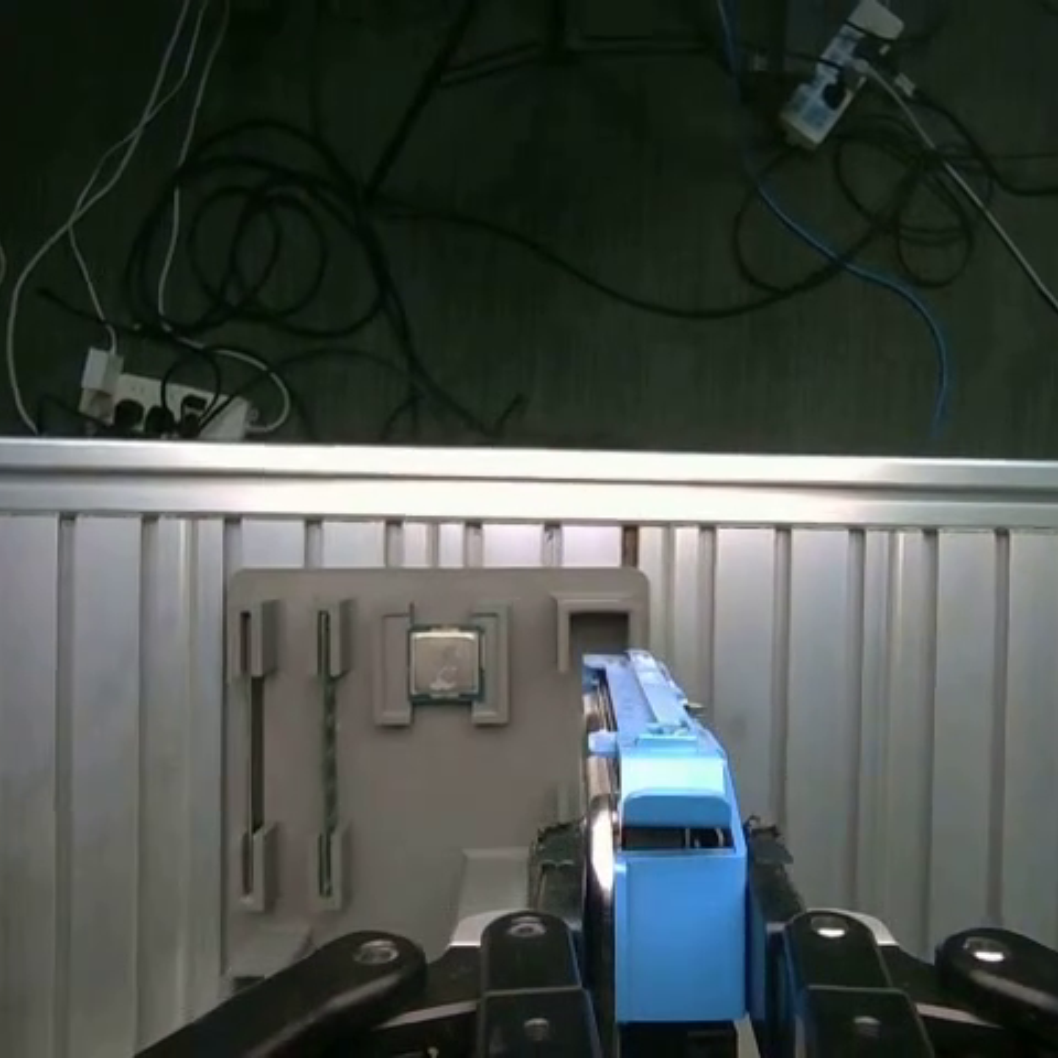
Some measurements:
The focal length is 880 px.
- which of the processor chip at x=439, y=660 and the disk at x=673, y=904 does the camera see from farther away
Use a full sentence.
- Ranking the processor chip at x=439, y=660 and the disk at x=673, y=904 by depth, the farther comes out as the processor chip.
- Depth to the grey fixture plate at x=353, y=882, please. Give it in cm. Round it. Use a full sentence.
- Looking through the camera, the grey fixture plate at x=353, y=882 is about 43 cm away.
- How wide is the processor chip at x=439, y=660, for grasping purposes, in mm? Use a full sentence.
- Side to side, the width of the processor chip at x=439, y=660 is about 34 mm.
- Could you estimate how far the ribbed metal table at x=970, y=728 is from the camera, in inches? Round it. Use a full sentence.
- Looking through the camera, the ribbed metal table at x=970, y=728 is about 18 in away.
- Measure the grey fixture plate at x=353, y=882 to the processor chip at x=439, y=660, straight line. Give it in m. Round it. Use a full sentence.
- The estimated distance from the processor chip at x=439, y=660 to the grey fixture plate at x=353, y=882 is 0.12 m.
